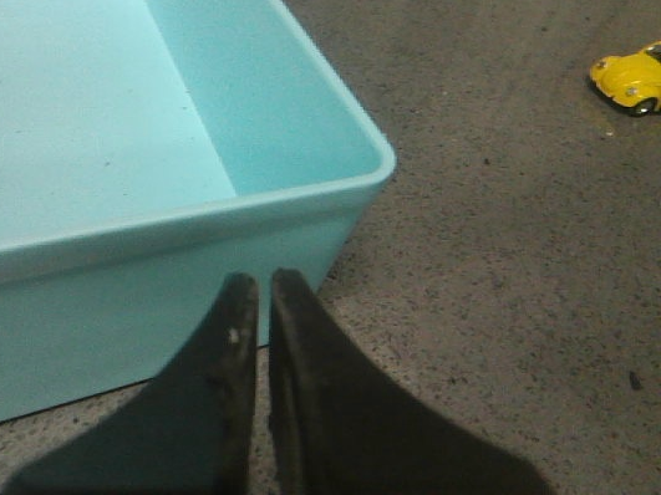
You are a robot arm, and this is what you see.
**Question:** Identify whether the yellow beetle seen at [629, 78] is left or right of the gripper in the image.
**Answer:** right

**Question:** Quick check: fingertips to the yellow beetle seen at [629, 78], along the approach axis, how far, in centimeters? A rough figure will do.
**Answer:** 31 cm

